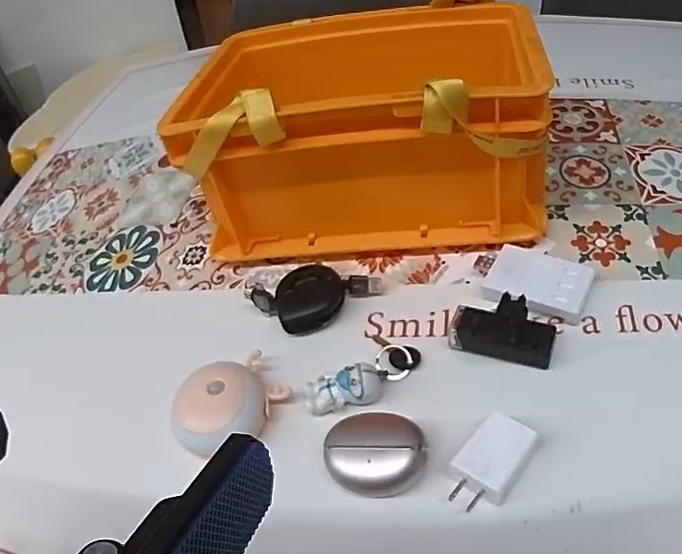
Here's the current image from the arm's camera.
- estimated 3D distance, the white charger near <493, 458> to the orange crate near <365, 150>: 9.1 inches
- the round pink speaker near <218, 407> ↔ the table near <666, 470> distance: 11.3 inches
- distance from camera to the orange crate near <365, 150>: 15.5 inches
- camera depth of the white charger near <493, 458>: 11.6 inches
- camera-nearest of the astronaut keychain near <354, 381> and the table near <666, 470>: the table
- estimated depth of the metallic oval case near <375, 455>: 12.1 inches
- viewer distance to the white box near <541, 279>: 15.1 inches
